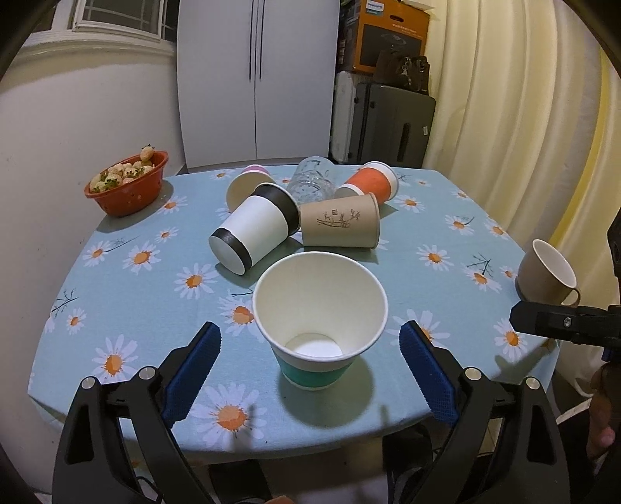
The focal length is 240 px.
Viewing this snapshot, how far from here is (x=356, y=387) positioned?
17.4 centimetres

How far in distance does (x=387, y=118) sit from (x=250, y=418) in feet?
4.11

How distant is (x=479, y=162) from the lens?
2.712 ft

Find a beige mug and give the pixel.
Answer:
[547,273]

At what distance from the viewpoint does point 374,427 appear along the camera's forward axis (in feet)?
0.49

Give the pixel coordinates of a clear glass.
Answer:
[313,180]

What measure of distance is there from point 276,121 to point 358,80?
1.934 feet

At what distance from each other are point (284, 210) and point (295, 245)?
5.8 centimetres

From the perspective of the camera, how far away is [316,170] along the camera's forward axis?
0.32 metres

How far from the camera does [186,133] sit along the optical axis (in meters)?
1.27

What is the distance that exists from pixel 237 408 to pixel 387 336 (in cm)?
14.8

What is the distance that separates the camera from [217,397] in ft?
0.52

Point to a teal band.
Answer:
(315, 377)

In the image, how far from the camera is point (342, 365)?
0.402ft

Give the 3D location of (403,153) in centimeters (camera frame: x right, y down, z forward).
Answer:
(49.1, -56.9, 113.0)

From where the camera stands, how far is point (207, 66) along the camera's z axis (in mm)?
1001

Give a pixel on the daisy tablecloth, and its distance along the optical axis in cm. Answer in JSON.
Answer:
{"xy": [136, 295], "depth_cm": 22.2}

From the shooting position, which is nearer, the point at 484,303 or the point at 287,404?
the point at 287,404

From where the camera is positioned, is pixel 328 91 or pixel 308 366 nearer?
pixel 308 366

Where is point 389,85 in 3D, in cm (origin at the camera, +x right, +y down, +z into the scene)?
(39.1, -88.4, 92.9)

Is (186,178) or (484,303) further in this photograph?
(186,178)
